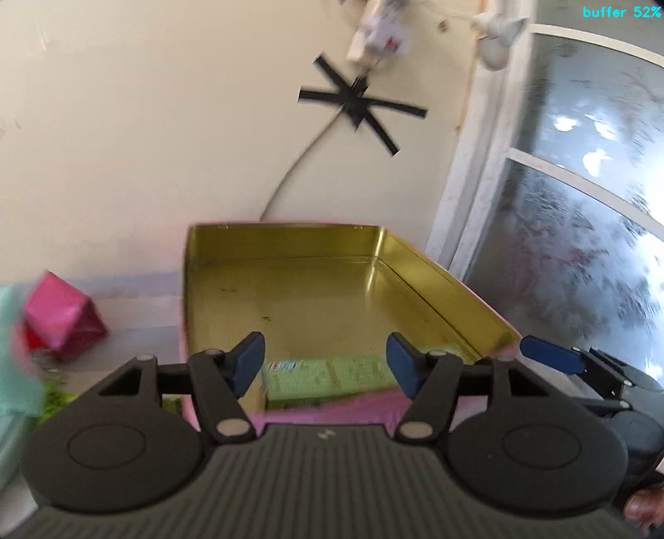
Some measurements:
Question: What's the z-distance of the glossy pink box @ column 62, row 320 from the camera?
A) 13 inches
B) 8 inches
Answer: B)

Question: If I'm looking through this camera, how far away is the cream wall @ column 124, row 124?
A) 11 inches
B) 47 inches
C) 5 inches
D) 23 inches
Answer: A)

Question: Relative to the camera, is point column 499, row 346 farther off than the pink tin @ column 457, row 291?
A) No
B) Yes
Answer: A)

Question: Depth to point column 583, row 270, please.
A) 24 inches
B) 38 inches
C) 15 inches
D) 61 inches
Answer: C)

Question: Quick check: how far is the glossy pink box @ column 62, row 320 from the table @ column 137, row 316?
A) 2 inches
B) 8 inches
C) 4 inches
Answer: C)

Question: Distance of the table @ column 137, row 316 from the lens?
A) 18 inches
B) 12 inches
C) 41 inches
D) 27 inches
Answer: B)

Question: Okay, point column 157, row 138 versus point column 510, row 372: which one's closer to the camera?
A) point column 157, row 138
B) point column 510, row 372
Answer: B)

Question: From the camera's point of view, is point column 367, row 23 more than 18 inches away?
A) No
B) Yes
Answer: A)

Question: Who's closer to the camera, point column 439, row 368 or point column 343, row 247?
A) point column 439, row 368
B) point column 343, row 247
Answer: A)

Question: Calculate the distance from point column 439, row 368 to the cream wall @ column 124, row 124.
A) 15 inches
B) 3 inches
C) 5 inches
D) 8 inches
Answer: A)

